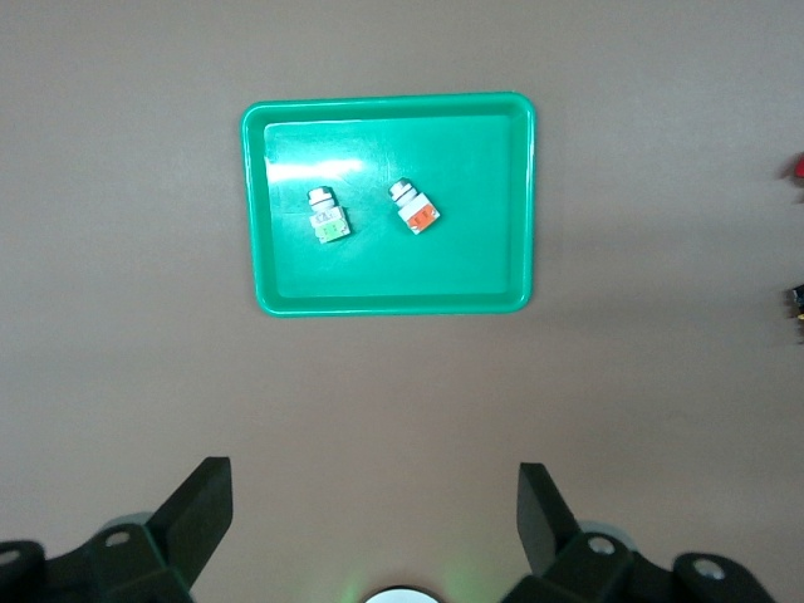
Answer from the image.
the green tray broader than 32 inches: Nope
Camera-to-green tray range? 22.7 inches or so.
